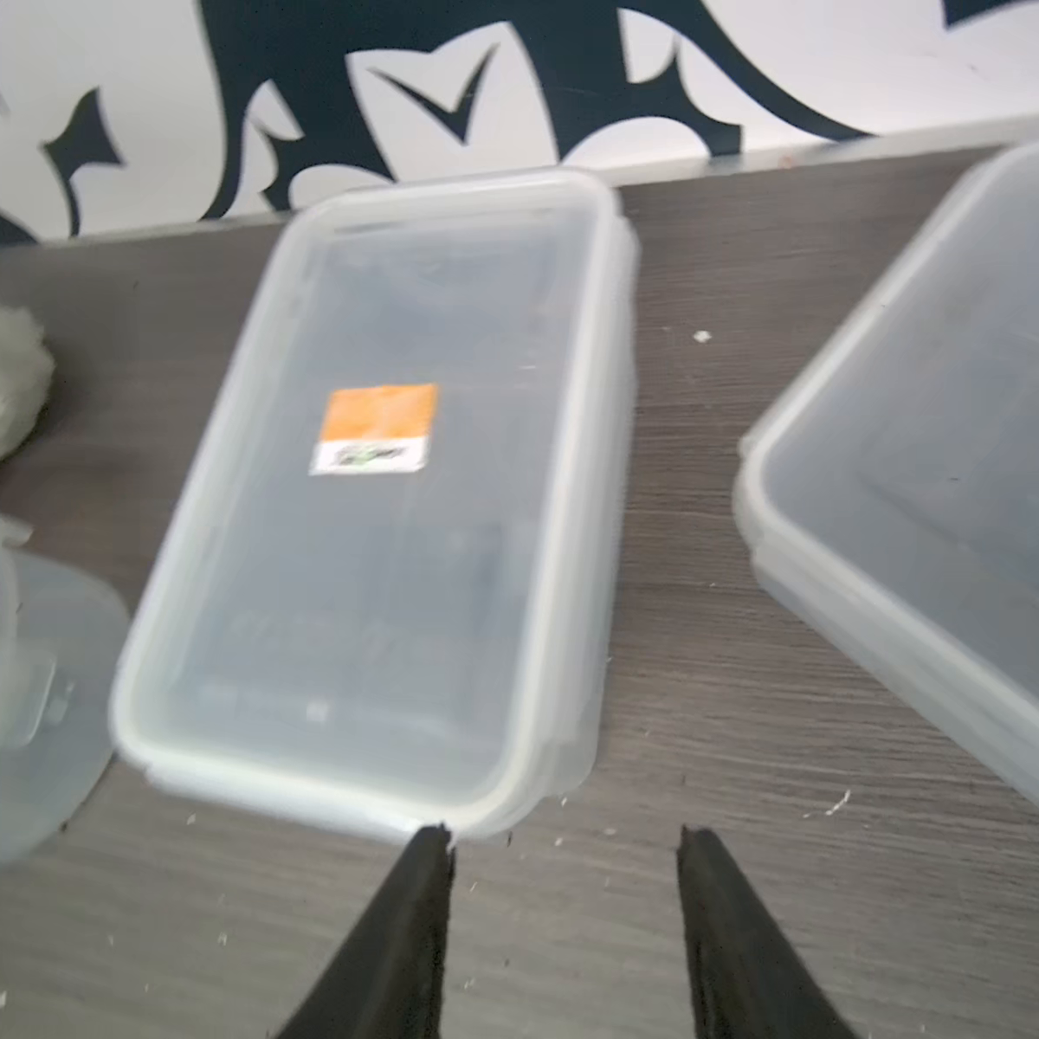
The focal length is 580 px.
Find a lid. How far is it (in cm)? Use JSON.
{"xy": [325, 683], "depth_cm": 17.3}
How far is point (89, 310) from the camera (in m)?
0.45
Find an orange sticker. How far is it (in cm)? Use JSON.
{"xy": [377, 420], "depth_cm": 20.3}
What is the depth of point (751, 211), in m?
0.33
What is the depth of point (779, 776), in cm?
22.8
